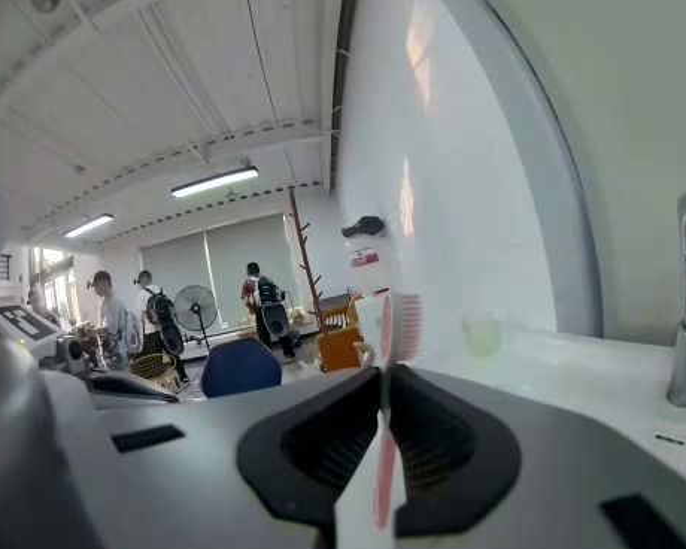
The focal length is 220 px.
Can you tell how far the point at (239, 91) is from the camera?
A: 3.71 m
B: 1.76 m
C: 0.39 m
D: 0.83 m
B
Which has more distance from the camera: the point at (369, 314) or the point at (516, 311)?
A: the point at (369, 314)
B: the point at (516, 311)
A
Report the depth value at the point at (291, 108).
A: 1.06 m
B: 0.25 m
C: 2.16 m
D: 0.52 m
C
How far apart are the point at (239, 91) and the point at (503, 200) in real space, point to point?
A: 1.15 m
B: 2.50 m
B
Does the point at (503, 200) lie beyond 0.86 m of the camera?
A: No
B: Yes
A
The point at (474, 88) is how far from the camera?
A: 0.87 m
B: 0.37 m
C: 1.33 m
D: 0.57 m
B
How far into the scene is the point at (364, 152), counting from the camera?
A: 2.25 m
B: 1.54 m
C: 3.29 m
B
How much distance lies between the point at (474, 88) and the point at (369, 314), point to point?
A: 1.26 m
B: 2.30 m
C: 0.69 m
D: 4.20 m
A
